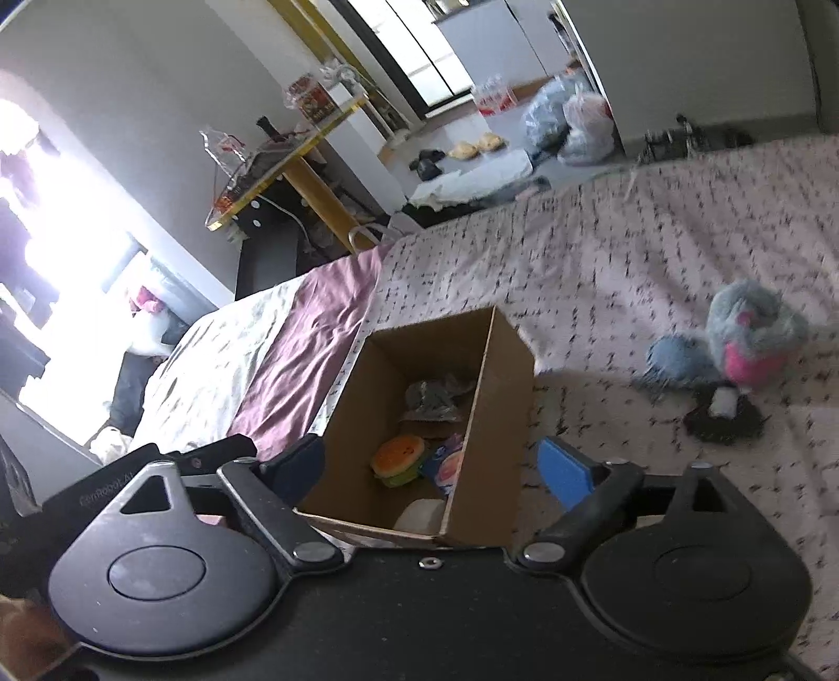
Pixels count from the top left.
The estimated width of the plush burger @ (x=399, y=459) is 2.2 inches.
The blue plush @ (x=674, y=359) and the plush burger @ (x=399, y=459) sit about 10.1 inches from each other.
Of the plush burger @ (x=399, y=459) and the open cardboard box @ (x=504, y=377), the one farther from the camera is the plush burger.
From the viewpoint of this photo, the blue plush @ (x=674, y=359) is 10.9 inches away.
